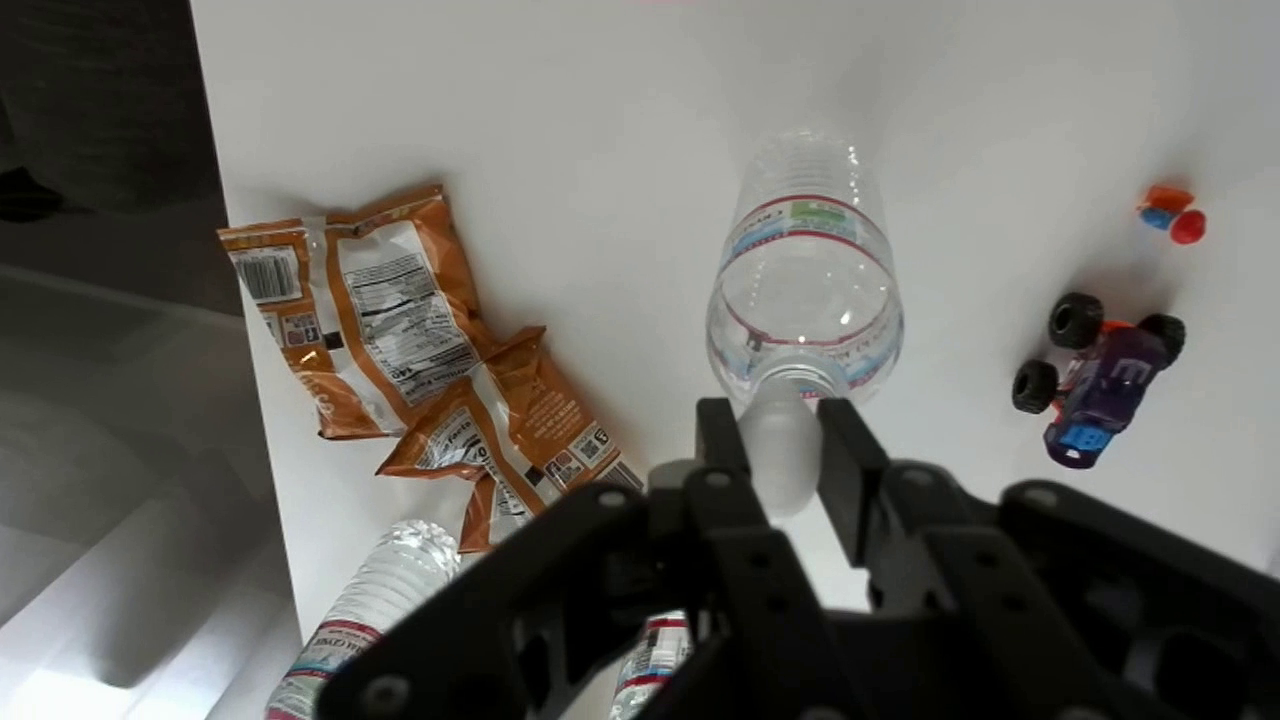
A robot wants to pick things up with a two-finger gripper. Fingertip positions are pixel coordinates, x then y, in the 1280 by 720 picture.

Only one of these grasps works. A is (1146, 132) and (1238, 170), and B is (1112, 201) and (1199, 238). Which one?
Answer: B

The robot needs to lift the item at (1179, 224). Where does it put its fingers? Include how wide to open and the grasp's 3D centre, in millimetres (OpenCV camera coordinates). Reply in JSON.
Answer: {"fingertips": [[1145, 245], [1190, 172]], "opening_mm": 35, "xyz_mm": [232, -68, 327]}

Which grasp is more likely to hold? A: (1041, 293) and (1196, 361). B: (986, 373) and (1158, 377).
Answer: B

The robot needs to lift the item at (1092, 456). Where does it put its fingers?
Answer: [[1034, 440], [1137, 302]]

